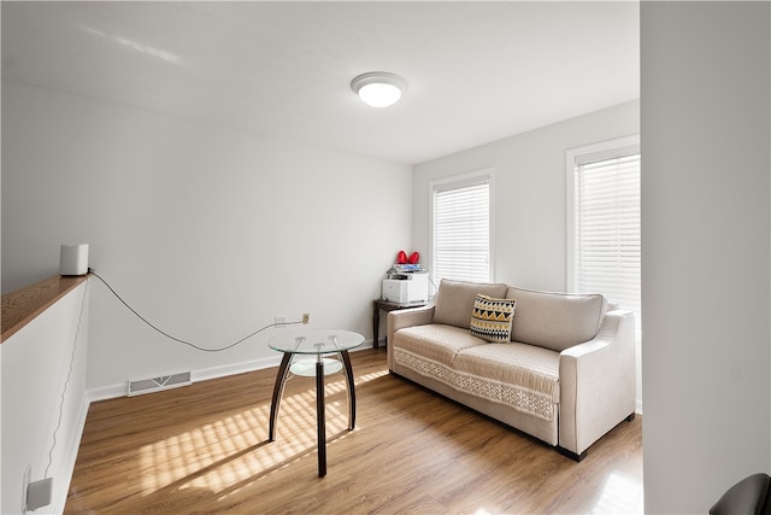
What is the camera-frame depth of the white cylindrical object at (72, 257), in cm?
249.6
